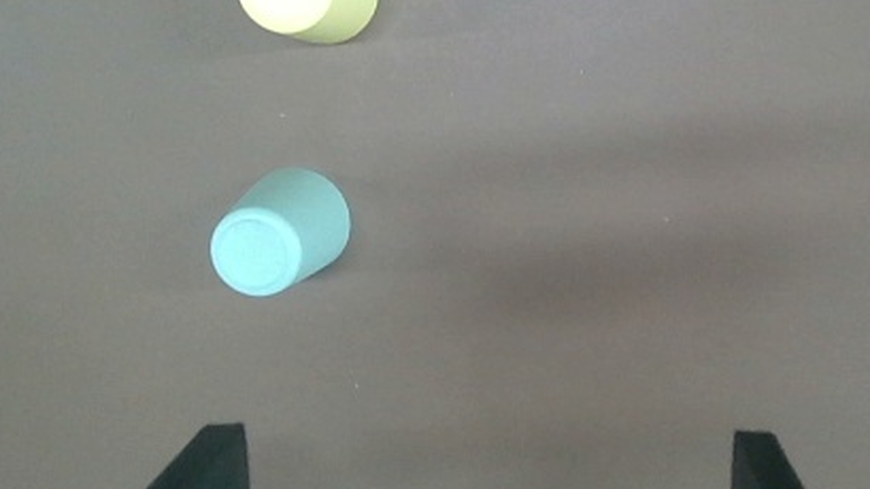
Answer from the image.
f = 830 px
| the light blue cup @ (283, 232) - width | 6.5 cm |
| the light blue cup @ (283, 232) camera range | 49.4 cm |
